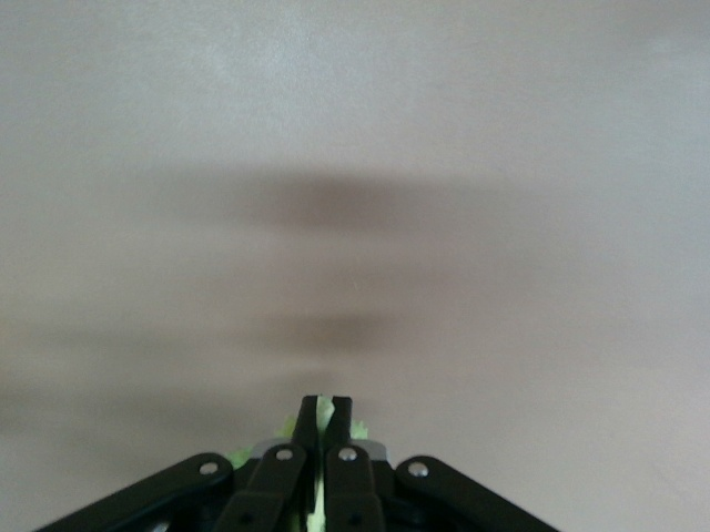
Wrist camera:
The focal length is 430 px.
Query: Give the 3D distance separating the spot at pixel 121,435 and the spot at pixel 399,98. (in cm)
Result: 29.0 cm
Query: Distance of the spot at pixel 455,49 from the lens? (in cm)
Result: 24.1 cm
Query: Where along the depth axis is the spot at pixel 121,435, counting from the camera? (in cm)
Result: 29.7 cm
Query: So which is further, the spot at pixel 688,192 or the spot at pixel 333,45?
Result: The spot at pixel 688,192
